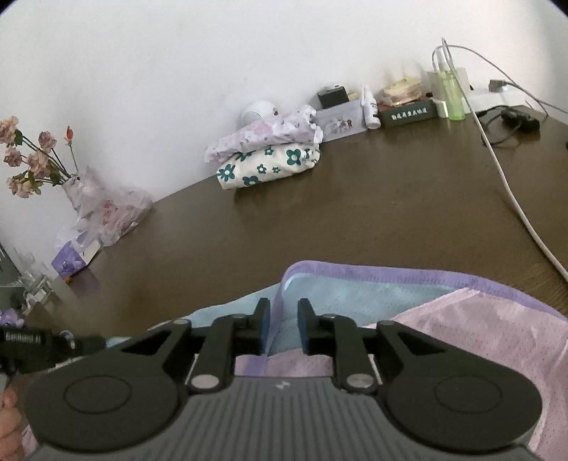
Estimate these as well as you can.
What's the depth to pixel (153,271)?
34.9 cm
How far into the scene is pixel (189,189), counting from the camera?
66.5 cm
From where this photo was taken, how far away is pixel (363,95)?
45.7 cm
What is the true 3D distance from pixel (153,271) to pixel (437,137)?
46.5 cm
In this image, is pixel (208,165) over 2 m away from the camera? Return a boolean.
False
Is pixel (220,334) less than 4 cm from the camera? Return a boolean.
False
